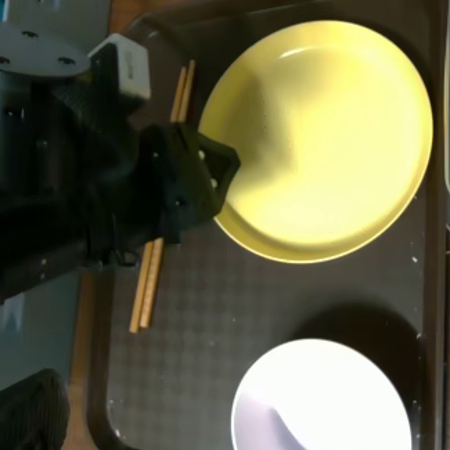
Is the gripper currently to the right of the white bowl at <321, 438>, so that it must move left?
No
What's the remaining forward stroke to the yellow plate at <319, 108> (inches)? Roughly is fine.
About 12in
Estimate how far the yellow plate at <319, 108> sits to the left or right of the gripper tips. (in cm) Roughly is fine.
Right by 3cm
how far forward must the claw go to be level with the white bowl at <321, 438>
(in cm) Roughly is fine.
About 17cm
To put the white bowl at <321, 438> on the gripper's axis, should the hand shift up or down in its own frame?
Down
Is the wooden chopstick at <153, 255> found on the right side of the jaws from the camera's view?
No
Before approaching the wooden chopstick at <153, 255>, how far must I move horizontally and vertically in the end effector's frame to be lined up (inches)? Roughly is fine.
Left by 5in; down by 4in
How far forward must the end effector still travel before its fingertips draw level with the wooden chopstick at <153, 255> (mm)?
About 280mm
